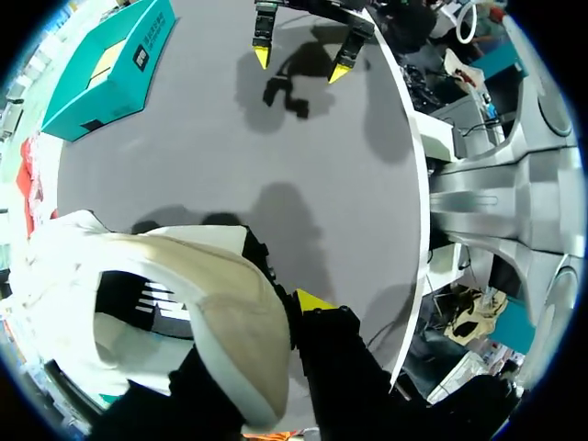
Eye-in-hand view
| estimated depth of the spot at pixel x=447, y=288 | 1.327 meters |
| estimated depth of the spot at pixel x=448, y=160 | 0.662 meters |
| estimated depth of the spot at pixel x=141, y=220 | 0.296 meters |
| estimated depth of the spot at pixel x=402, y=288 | 0.387 meters |
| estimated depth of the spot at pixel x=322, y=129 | 0.338 meters |
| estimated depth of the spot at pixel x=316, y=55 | 0.328 meters |
